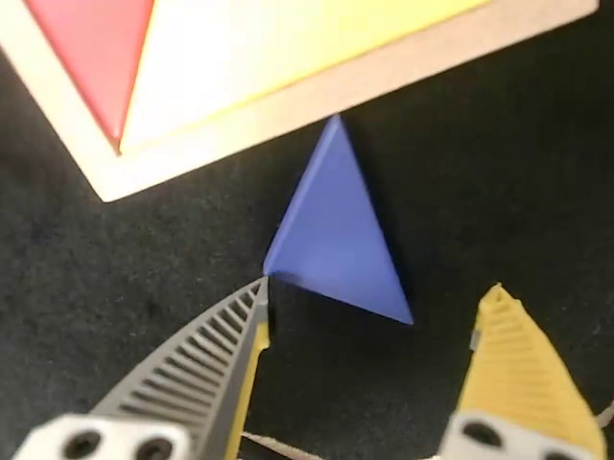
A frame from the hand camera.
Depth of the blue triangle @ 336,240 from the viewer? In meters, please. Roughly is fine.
Approximately 0.12 m.
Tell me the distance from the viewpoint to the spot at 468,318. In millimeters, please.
That's 135 mm.
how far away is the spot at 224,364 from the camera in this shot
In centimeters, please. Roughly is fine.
I'd estimate 9 cm.
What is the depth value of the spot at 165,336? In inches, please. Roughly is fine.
The depth is 6 in.
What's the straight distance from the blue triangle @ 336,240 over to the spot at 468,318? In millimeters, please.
About 52 mm apart.
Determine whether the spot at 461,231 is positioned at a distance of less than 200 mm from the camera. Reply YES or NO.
YES
